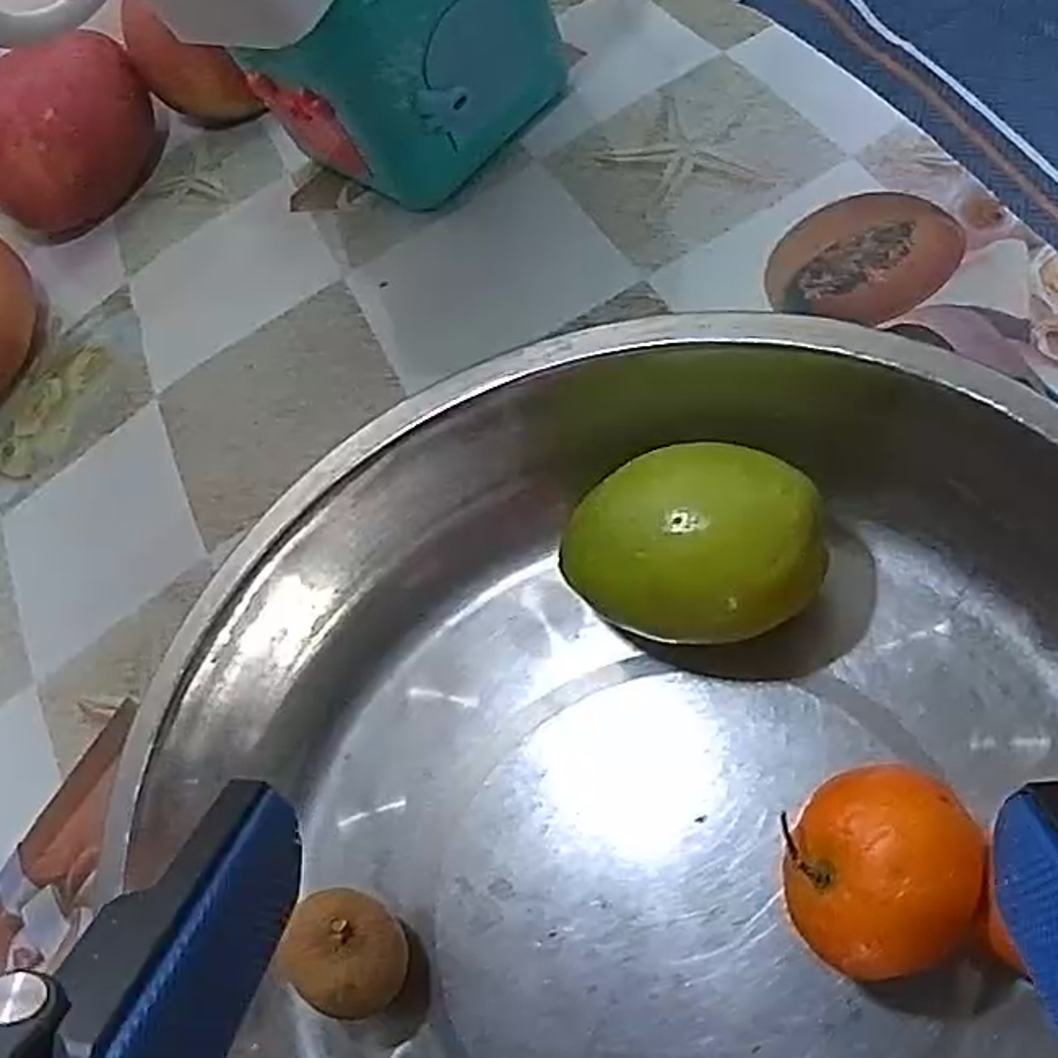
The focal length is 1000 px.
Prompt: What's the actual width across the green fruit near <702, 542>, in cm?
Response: I'd say 5.2 cm.

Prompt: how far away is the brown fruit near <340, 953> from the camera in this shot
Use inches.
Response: About 6.8 in.

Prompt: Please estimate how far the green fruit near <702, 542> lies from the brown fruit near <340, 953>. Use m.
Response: About 0.106 m.

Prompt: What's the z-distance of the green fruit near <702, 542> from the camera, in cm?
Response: That's 18.2 cm.

